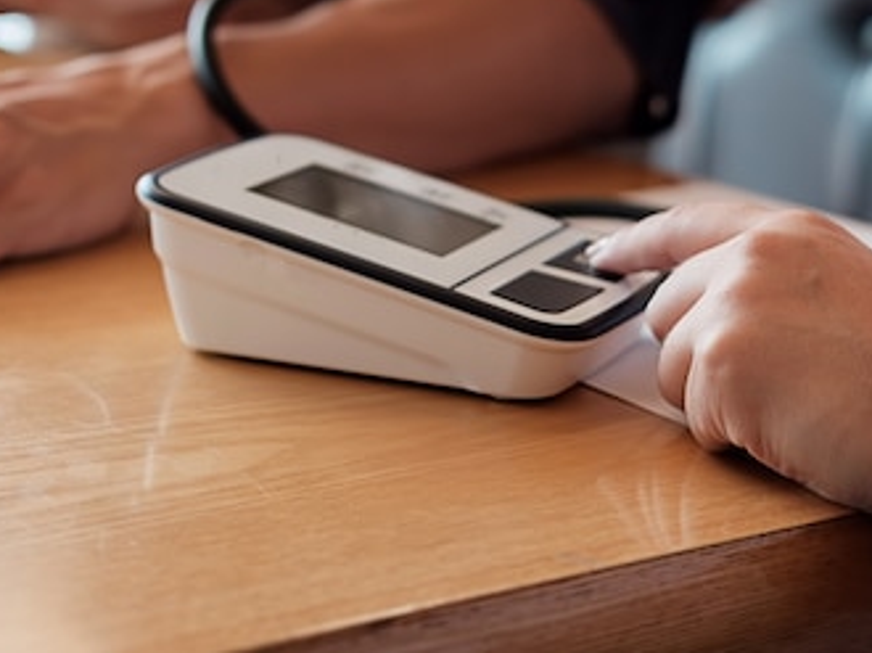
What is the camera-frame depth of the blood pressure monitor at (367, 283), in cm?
61.3
